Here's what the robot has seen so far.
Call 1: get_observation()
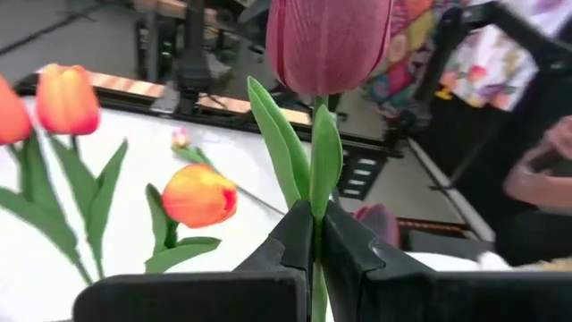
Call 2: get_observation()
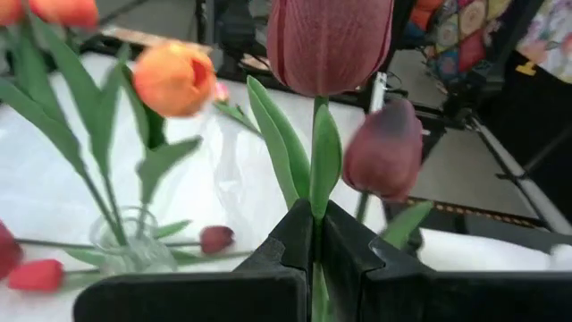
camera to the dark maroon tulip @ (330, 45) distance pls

Somewhere near 85 millimeters.

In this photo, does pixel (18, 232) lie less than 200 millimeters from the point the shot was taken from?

no

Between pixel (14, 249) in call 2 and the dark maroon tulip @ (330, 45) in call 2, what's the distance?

Somewhere around 432 millimeters.

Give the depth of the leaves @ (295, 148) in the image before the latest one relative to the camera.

Its depth is about 113 millimeters.

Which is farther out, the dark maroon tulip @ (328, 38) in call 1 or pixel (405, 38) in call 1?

Pixel (405, 38) in call 1 is further away.

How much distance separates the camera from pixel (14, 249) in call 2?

About 332 millimeters.

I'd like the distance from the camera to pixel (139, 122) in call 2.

Its depth is about 161 millimeters.

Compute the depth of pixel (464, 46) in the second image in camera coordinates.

I'd say 2762 millimeters.

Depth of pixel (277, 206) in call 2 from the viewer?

Its depth is about 476 millimeters.

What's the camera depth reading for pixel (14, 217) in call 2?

The camera is 379 millimeters from pixel (14, 217) in call 2.

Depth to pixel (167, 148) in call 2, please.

Roughly 167 millimeters from the viewpoint.

